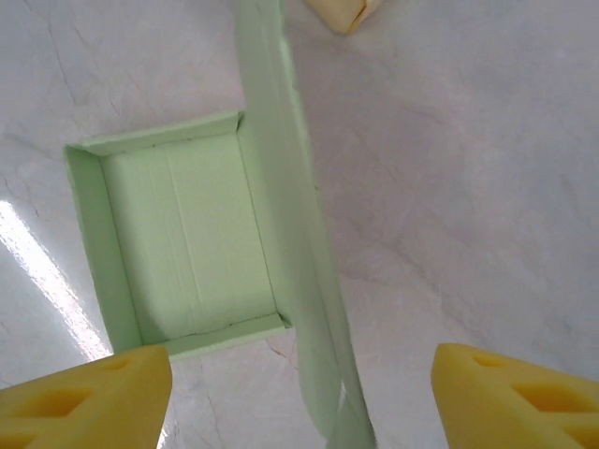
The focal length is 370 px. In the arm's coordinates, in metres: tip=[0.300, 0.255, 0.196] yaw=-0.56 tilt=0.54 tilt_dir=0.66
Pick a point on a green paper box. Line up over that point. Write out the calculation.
Green paper box: pixel (204, 233)
Where the gripper would land: (251, 283)
Error right in the picture ≈ -0.033 m
Error up in the picture ≈ 0.038 m
Picture right, in the arm's axes = (cos(yaw), sin(yaw)) = (cos(-0.56), sin(-0.56)) = (0.847, -0.531)
Picture up, in the arm's axes = (-sin(yaw), cos(yaw)) = (0.531, 0.847)
Move = error right × picture right + error up × picture up = -0.033 × (0.847, -0.531) + 0.038 × (0.531, 0.847) = (-0.008, 0.050) m
Goal = tip + move = (0.300, 0.255) + (-0.008, 0.050) = (0.292, 0.305) m
Distance to move = √((-0.008)² + 0.050²) = 0.051 m
Already lined up (within 0.02 m)? 0.051 ≥ 0.02, so no
